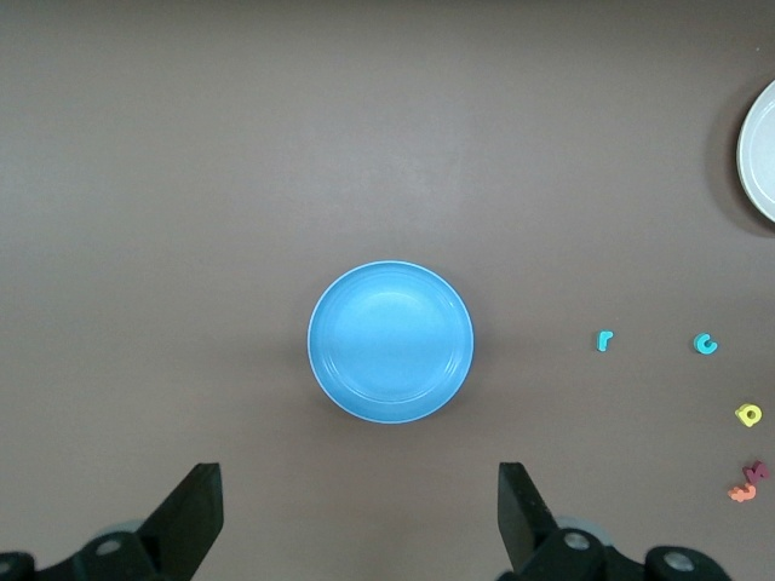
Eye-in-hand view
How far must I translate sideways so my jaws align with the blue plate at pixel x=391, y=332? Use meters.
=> right 0.010 metres
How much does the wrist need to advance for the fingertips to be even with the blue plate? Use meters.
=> approximately 0.411 metres
